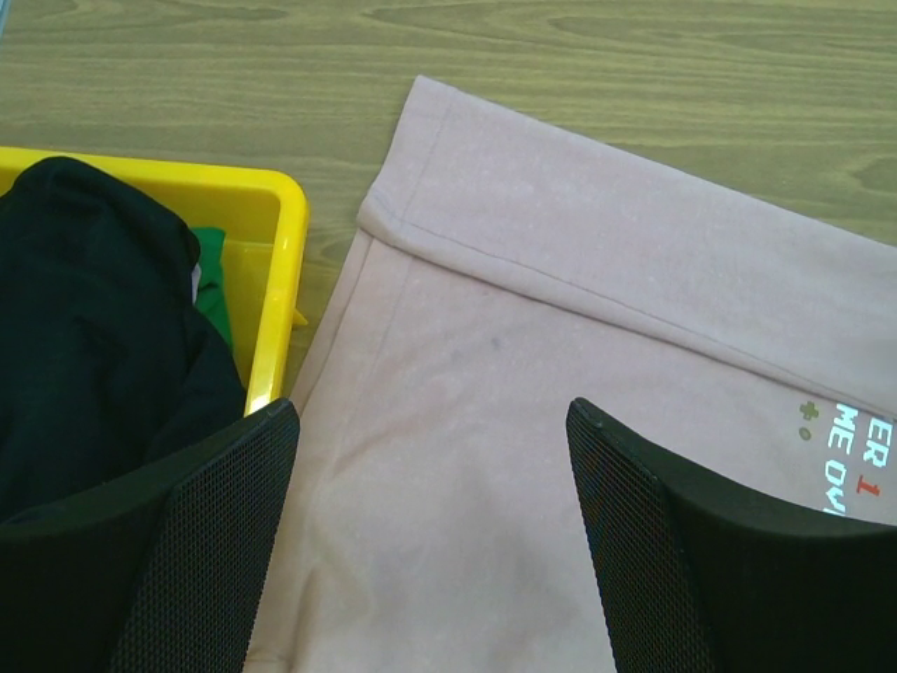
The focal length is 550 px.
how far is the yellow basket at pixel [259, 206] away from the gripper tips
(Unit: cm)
18.2
